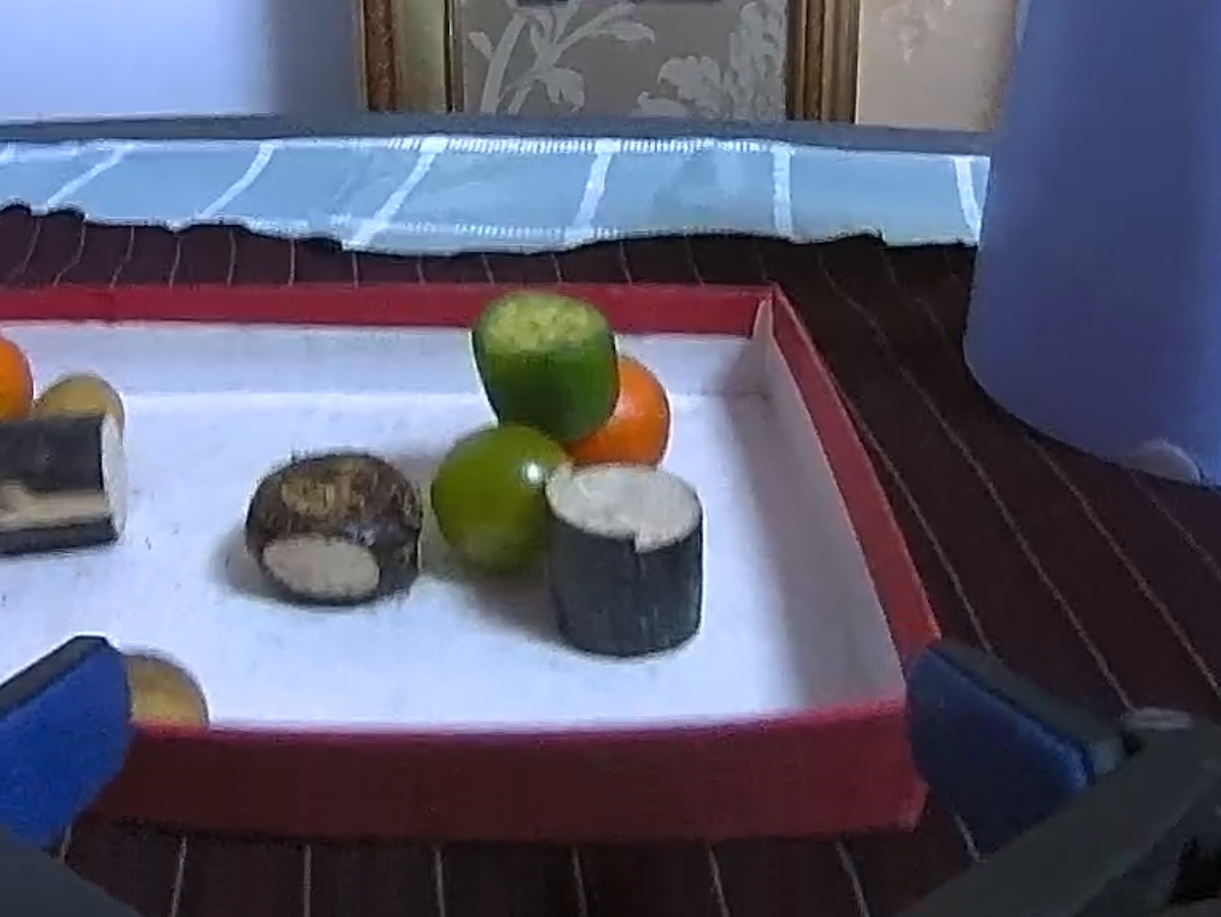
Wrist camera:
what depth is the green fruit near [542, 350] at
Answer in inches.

about 10.6 inches

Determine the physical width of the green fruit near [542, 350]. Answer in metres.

about 0.032 metres

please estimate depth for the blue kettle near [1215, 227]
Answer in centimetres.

about 28.7 centimetres

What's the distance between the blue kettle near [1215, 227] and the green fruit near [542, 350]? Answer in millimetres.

about 190 millimetres

